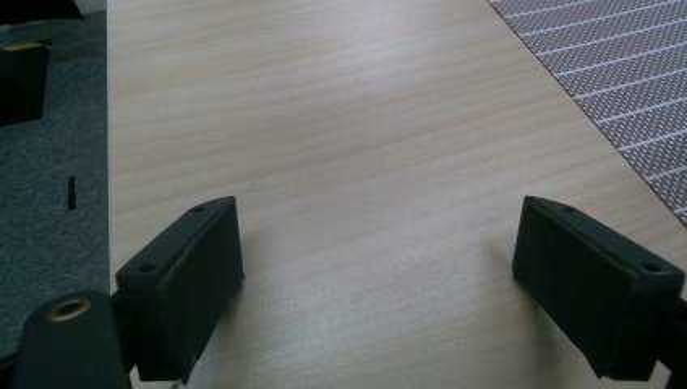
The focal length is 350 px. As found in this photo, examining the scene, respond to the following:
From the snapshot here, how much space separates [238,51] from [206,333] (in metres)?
0.118

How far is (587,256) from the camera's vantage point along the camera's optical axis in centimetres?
6.6

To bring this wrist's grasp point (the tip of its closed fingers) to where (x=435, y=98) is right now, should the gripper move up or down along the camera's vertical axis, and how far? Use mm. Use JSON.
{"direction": "up", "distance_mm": 44}

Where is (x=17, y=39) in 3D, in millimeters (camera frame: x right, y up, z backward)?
(-1106, 524, -1184)

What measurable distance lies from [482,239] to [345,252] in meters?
0.041

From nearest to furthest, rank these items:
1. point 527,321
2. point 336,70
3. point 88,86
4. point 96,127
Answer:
1. point 527,321
2. point 336,70
3. point 96,127
4. point 88,86

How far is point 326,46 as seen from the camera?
0.149 metres

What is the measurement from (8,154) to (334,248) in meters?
1.278

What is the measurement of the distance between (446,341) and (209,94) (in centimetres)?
11.8

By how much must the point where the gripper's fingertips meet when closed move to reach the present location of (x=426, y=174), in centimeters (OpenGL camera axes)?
(1.8, 1.4, -0.4)

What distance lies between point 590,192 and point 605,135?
2.7 cm

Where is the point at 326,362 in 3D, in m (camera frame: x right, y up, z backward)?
(-0.005, -0.043, -0.090)

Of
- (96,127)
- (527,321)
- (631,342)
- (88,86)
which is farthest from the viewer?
(88,86)

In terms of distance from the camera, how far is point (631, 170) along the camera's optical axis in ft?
0.389

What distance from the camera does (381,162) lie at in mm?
120

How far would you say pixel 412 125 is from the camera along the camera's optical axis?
0.419 ft

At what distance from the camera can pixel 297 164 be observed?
4.71 inches

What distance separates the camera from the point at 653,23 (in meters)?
0.157

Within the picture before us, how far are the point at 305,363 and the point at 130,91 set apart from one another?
0.121 metres

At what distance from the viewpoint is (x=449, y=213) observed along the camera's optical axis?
111 mm

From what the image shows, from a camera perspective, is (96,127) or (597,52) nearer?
(597,52)

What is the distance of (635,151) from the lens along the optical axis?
12.2cm

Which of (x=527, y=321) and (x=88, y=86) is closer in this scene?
(x=527, y=321)

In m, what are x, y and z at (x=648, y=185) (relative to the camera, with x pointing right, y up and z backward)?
(0.101, 0.003, -0.116)

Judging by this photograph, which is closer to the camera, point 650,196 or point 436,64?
point 650,196

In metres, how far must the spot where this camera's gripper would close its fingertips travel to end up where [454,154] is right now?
0.037

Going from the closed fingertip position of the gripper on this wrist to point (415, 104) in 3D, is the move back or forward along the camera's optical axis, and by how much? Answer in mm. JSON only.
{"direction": "forward", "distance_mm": 19}
